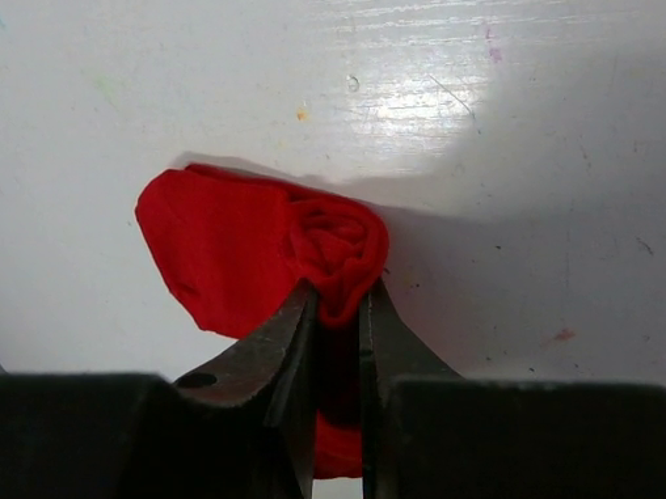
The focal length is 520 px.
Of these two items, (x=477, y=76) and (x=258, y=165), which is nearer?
(x=477, y=76)

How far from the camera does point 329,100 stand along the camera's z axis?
0.440ft

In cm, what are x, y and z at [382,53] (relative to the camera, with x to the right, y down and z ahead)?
(1.2, -4.6, 11.8)

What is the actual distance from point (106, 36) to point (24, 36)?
0.053 metres

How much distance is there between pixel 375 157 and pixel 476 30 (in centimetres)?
4.4

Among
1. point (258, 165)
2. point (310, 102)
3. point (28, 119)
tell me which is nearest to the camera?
point (310, 102)

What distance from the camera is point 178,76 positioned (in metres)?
0.162

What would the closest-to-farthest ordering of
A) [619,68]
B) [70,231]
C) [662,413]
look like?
[662,413] < [619,68] < [70,231]

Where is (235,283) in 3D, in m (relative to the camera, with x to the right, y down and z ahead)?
(-0.035, 0.012, 0.188)

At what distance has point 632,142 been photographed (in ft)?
0.322

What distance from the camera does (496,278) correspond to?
0.137 meters

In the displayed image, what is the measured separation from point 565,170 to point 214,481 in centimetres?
9.6

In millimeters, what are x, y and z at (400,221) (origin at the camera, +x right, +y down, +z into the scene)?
(19, -8, 144)

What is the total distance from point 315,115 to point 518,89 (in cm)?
5.6

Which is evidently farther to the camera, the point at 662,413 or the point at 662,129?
the point at 662,129

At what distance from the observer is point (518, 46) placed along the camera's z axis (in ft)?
0.328

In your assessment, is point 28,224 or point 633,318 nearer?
point 633,318

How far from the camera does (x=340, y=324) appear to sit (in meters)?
0.120

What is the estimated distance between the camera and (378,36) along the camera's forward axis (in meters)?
0.116

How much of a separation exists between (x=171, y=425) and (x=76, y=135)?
215 mm

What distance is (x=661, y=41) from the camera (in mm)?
86

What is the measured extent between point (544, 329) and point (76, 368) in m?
0.400

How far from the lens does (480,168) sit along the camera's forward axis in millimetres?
121
